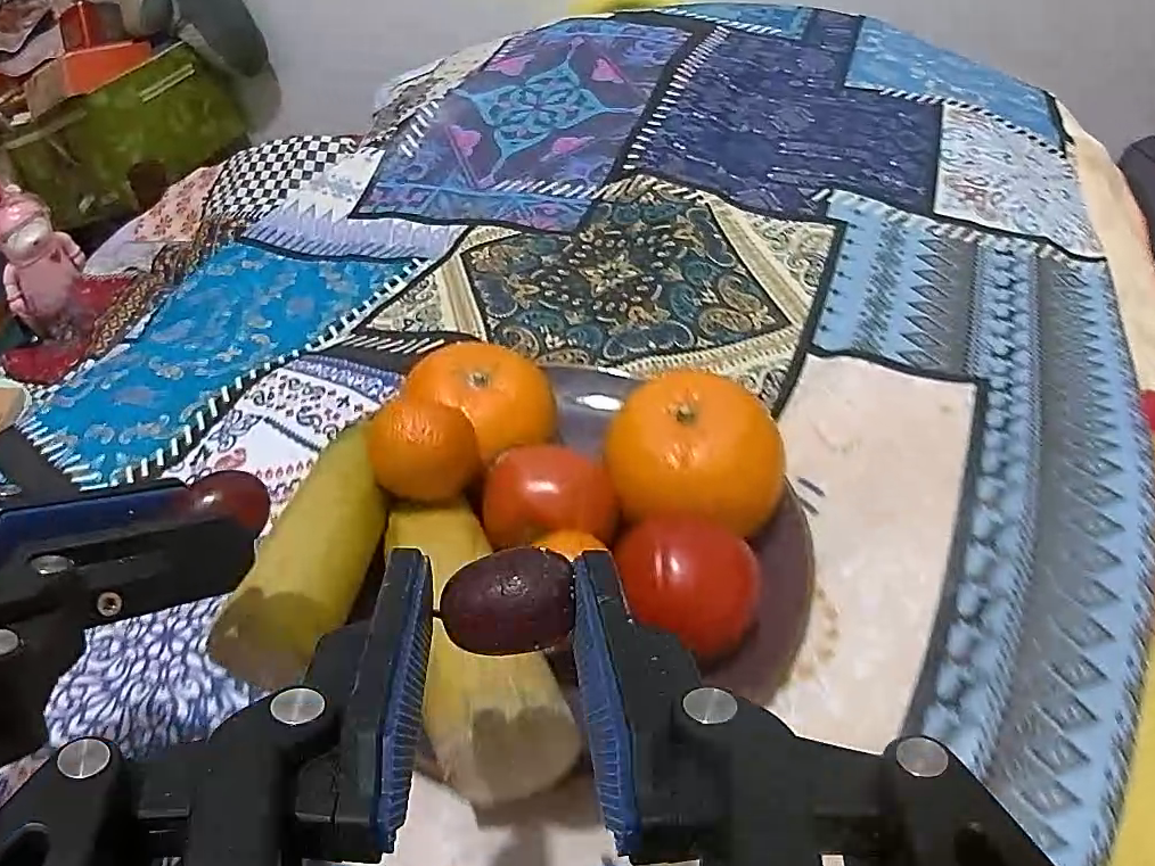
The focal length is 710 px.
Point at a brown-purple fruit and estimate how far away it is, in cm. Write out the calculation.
Location: (512, 603)
Edges: (504, 550), (507, 656)
Span in the image = √((507 − 504)² + (656 − 550)²) = 106 px
Real span ≈ 1.8 cm
Depth = focal length × real span ÷ span in the image = 710 × 1.8 ÷ 106 = 12.1 cm
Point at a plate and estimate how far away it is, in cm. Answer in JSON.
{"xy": [794, 561], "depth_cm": 23.1}
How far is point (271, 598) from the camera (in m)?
0.19
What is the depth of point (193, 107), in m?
1.42
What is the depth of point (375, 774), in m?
0.07
